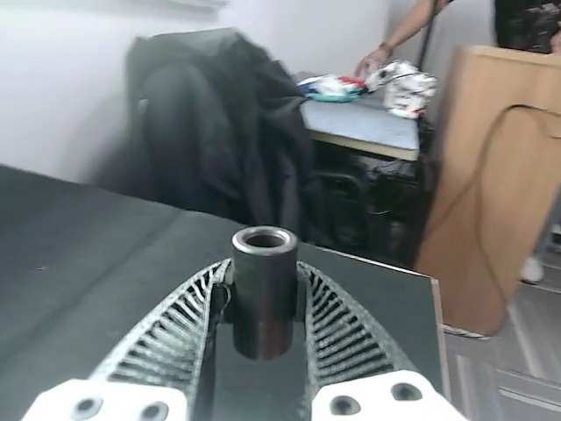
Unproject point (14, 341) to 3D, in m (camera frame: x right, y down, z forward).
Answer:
(-0.182, 0.095, 0.276)

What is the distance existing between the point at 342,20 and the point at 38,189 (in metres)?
1.424

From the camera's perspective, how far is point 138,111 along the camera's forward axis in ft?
2.180

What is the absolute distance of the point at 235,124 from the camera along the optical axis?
0.768 metres

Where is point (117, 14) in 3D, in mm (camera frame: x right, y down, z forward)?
(-288, -346, 726)

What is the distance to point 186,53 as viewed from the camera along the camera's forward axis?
2.319 feet

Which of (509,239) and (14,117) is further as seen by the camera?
(509,239)

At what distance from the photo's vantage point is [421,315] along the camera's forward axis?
0.367 meters

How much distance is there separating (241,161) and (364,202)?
1.449 ft

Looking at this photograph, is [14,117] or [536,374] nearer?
[14,117]

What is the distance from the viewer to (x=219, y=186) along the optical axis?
0.727 m

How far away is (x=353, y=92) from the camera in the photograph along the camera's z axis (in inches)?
51.60

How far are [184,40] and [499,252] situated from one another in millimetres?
1026

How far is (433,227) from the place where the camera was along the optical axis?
1206 millimetres

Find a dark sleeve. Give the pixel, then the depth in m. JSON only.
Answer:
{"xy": [263, 307], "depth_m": 0.119}

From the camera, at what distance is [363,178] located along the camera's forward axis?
1.081 m

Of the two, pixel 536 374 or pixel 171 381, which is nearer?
pixel 171 381

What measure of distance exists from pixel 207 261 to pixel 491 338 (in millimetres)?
1229
